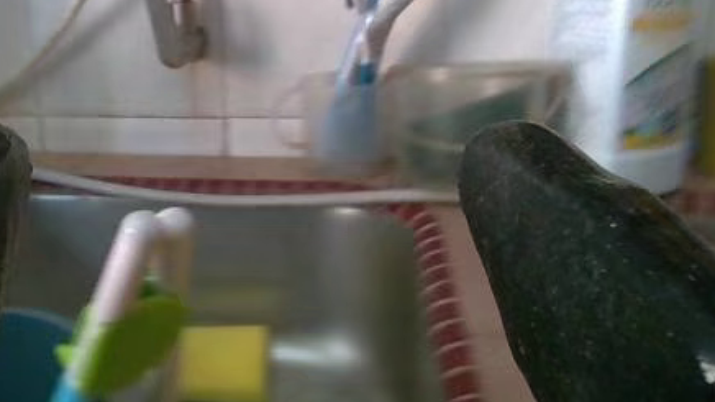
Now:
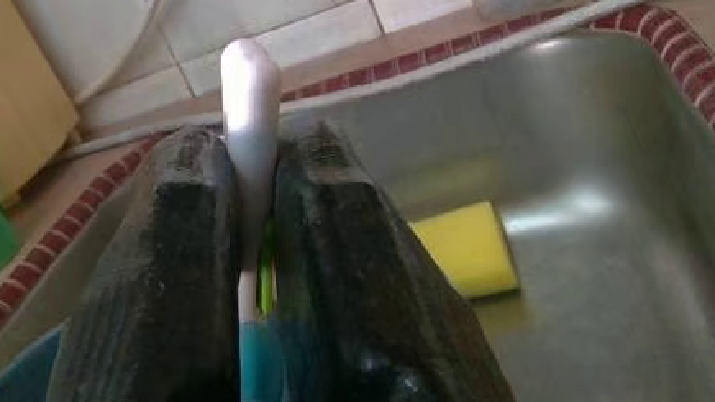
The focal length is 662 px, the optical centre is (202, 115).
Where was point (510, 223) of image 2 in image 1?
[278, 350]
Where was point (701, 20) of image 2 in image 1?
[451, 230]
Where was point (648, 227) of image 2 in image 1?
[376, 383]
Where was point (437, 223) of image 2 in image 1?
[216, 333]
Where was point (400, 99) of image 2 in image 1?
[221, 216]
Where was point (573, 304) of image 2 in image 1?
out of view
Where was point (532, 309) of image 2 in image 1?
out of view
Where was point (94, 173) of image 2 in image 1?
out of view
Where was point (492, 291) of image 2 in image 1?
out of view
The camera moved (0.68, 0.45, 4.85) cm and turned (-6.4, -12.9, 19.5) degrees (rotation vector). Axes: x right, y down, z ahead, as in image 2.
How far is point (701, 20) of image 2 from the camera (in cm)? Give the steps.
Match in image 1: (451, 230)
Lens distortion: small
Without the rotation = (451, 230) rotated by (6.4, 12.9, -19.5) degrees = (651, 39)
Disparity in x = 651 - 701 = -50 px
Pixels from centre = 651 - 202 = 449 px
Depth = (focal length × move right - pixels from centre × move ahead) / disparity = (662 × 0.68 - 449 × 4.85) / (-50) = (450.16 - 2177.65) / (-50) = -1727.49 / (-50) = 34.5 cm
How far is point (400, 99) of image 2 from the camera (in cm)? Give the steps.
Match in image 1: (221, 216)
Lens distortion: small
Without the rotation = (221, 216) rotated by (6.4, 12.9, -19.5) degrees = (391, 107)
Disparity in x = 391 - 400 = -9 px, too small to triangulate
Depth ≈ 47.6 cm
